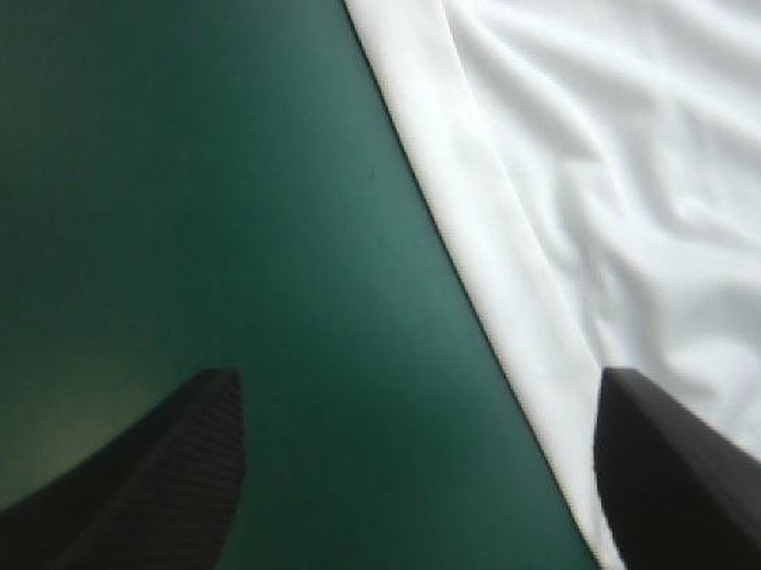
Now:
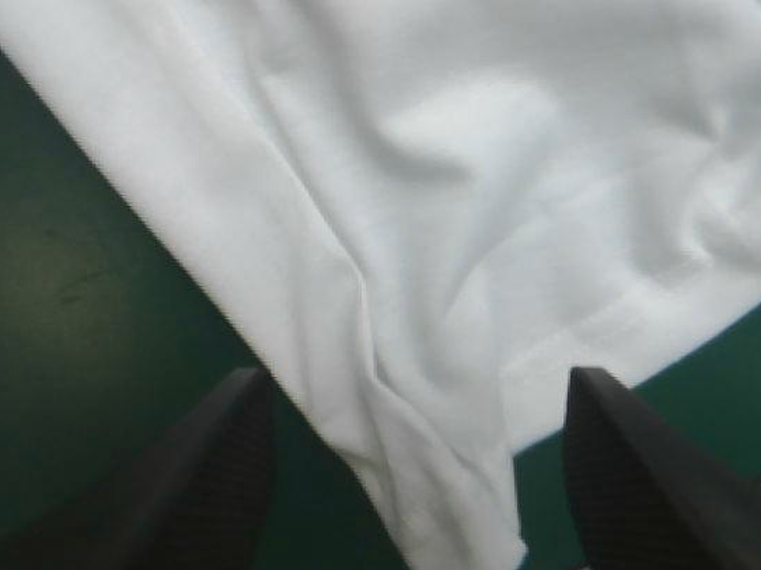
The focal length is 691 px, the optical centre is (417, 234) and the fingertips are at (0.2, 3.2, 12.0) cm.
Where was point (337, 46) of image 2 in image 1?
[644, 311]
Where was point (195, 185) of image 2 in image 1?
[549, 375]
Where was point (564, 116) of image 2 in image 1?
out of view
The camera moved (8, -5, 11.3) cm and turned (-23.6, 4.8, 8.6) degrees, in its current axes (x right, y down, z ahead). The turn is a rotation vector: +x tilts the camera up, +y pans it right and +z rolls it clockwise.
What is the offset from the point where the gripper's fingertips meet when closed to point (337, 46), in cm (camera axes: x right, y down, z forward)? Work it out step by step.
Same point in image 1: (644, 311)
Lens distortion: small
Without the rotation = (644, 311) rotated by (23.6, -4.8, -8.6) degrees = (578, -10)
Disparity in x = 578 - 337 = 241 px
Pixels from centre = 578 - 417 = 161 px
Depth = (focal length * move right - pixels from centre * move ahead) / disparity = (691 * 8 - 161 * 11.3) / 241 = (5528 - 1819.3) / 241 = 3708.7 / 241 = 15.4 cm
Right of the camera = (x - centre x) * depth / focal length = (337 - 417) * 15.4 / 691 = -1.8 cm
Down from the camera = (y - centre y) * depth / focal length = (46 - 234) * 15.4 / 691 = -4.2 cm
Offset = (right, down, depth) - fingertips = (-1.8, -4.2, 15.4) - (0.2, 3.2, 12.0) = (-2.0, -7.4, 3.4) cm
Between the fingers? no
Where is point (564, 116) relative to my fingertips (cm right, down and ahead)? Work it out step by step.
Same point in image 1: out of view, so can't triangulate
Estimated depth ~ 15.9 cm
Right of the camera = (x - centre x) * depth / focal length = (564 - 417) * 15.9 / 691 = 3.4 cm
Down from the camera = (y - centre y) * depth / focal length = (116 - 234) * 15.9 / 691 = -2.7 cm
Offset = (right, down, depth) - fingertips = (3.4, -2.7, 15.9) - (0.2, 3.2, 12.0) = (3.2, -5.9, 3.9) cm
Between the fingers? no
